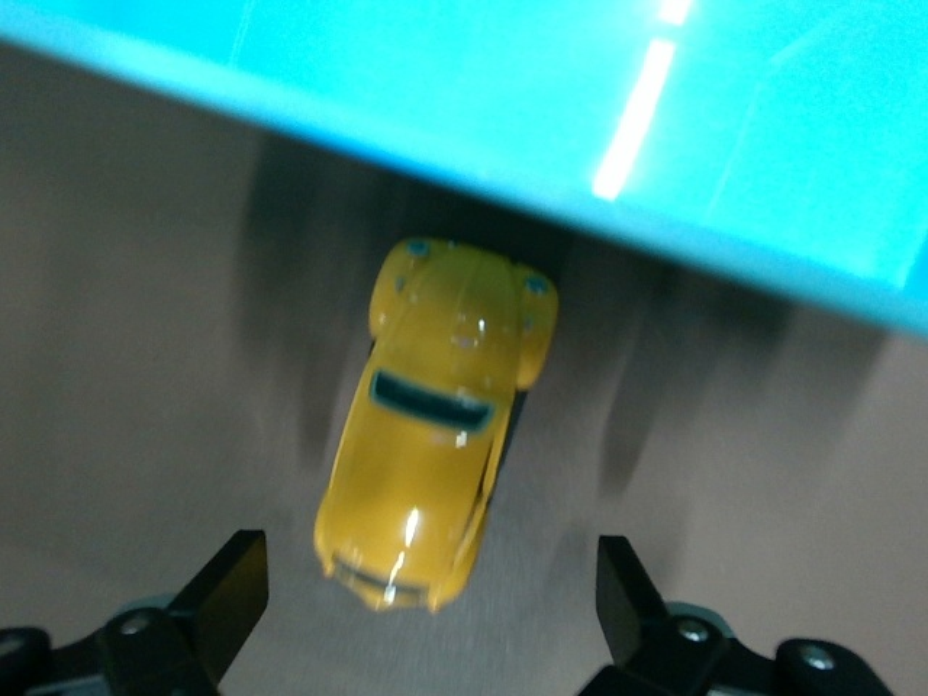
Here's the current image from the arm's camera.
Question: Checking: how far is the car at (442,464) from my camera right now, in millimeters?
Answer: 139

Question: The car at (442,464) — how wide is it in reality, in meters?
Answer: 0.042

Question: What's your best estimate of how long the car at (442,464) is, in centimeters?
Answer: 10.1

